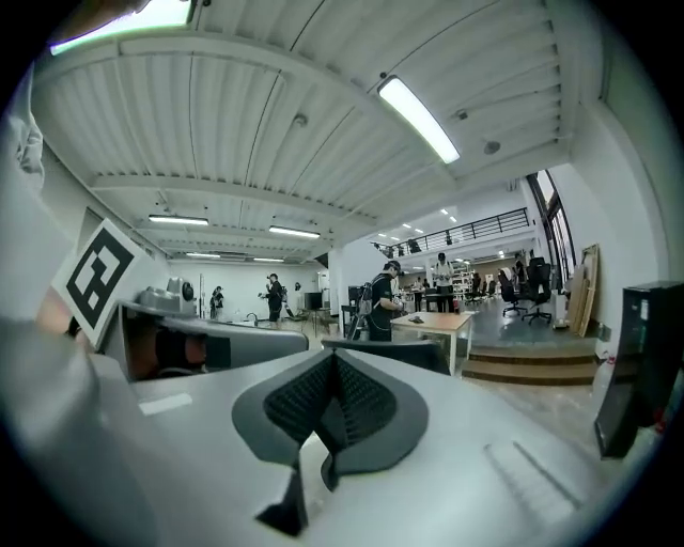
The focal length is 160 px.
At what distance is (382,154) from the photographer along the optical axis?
5.839ft

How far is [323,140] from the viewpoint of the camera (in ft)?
5.06

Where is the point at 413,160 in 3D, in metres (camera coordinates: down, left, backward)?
(-1.497, -1.007, -1.858)

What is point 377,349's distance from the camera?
1.011 feet

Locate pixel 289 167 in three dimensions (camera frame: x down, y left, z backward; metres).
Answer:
(-1.387, 0.681, -1.916)

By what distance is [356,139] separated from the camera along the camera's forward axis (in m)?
1.55

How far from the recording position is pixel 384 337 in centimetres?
192.7

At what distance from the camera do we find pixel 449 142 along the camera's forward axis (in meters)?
1.16

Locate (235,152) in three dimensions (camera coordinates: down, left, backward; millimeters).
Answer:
(-1418, 1250, -1489)

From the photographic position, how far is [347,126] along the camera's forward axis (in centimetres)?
137.0

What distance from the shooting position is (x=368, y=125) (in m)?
1.35

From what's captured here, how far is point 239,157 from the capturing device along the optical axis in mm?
1588
